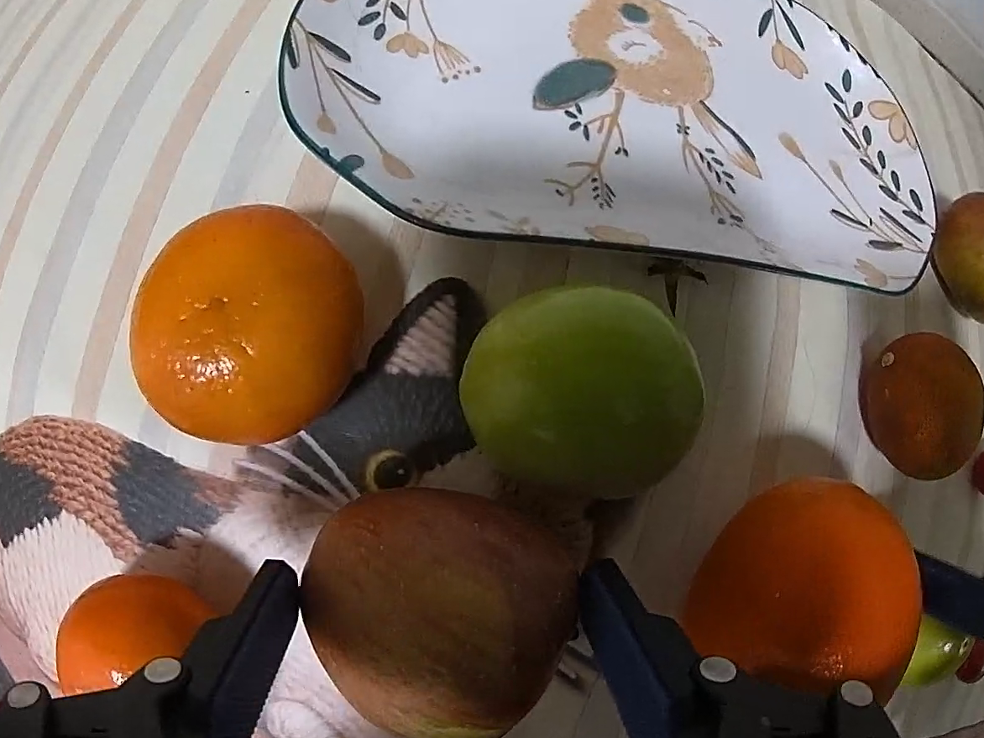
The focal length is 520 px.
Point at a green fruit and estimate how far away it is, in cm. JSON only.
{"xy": [579, 385], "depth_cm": 10.6}
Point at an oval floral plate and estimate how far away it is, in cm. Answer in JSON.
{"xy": [499, 82], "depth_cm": 15.0}
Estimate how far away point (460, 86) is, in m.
0.149
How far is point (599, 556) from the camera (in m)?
0.153
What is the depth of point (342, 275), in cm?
12.0
